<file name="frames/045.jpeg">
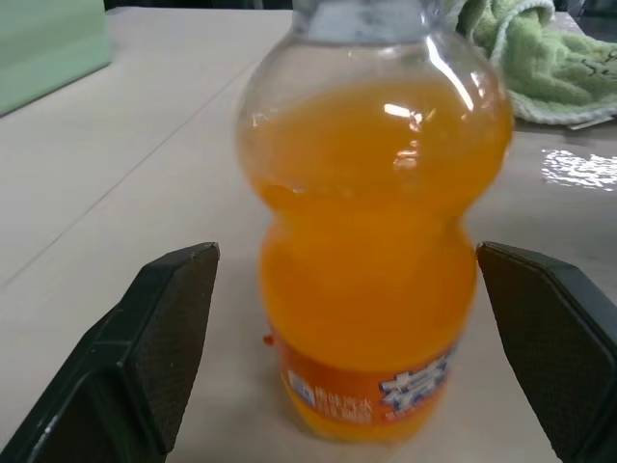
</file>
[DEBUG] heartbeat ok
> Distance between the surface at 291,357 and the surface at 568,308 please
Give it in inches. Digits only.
2.6
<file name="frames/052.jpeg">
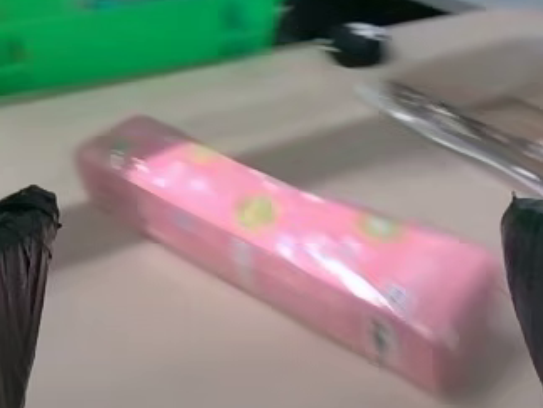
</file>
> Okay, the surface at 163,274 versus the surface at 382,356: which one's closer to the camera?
surface at 382,356
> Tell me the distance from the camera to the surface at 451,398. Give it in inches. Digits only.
12.6
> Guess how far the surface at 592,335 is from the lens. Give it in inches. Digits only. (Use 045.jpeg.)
2.4
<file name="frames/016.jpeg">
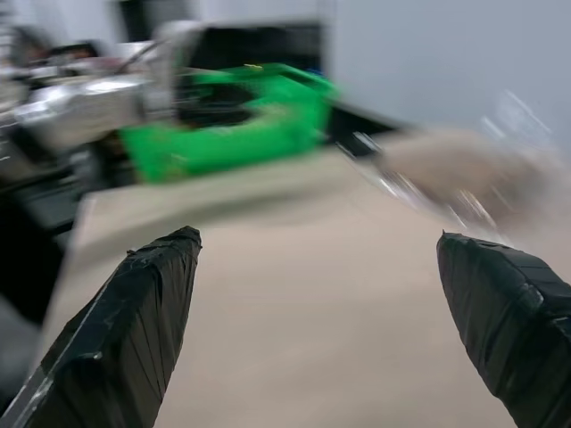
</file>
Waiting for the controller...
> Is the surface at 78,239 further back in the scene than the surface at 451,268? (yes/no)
Yes
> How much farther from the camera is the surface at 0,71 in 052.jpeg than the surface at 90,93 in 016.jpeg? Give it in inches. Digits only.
9.2
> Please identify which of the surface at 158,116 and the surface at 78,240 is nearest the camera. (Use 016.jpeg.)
surface at 158,116
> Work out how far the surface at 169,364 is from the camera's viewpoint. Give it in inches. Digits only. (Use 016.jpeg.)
2.9
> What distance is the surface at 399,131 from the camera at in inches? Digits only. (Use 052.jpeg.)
21.1
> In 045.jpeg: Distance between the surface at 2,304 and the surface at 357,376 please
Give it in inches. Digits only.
7.3
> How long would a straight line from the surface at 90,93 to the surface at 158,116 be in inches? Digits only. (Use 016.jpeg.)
2.7
